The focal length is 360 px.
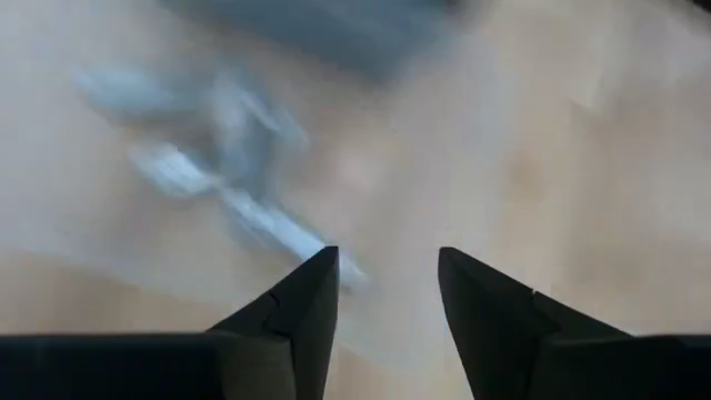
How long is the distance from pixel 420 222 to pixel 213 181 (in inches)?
4.69

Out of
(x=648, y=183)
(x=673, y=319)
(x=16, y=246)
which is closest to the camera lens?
(x=16, y=246)

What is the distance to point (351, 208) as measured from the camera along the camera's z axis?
207 mm

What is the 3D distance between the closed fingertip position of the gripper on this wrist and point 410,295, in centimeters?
10.2

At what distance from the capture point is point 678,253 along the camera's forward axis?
252mm

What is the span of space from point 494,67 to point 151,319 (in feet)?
0.858

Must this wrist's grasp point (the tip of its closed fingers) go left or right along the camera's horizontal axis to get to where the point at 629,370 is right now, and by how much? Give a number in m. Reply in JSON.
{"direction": "right", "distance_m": 0.020}

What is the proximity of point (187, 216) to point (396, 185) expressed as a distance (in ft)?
0.384

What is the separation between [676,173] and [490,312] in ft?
0.959

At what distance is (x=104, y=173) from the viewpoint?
18.3 cm

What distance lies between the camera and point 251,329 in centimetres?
6.1

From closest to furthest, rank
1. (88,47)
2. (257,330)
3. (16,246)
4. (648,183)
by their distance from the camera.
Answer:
1. (257,330)
2. (16,246)
3. (88,47)
4. (648,183)

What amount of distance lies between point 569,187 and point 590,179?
20mm

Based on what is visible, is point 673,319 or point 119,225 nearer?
point 119,225

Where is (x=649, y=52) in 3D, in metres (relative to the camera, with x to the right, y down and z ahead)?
(0.238, -0.123, 0.291)

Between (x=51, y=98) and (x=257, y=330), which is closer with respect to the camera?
(x=257, y=330)

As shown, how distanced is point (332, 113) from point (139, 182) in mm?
112

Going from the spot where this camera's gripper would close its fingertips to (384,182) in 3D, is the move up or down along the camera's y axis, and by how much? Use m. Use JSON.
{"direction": "up", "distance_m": 0.031}

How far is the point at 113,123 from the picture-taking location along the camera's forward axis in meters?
0.189

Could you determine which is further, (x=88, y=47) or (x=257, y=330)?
(x=88, y=47)

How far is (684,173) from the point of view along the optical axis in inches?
10.63

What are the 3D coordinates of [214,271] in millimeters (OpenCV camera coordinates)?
(-74, 35, 185)

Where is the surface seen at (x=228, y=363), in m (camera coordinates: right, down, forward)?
(-0.014, 0.017, 0.038)

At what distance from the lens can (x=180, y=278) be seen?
18.0 centimetres

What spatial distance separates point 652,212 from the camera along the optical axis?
0.255m

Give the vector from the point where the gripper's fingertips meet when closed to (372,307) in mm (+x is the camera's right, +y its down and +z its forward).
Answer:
(-2, 38, 89)

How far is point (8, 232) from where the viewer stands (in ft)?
0.554
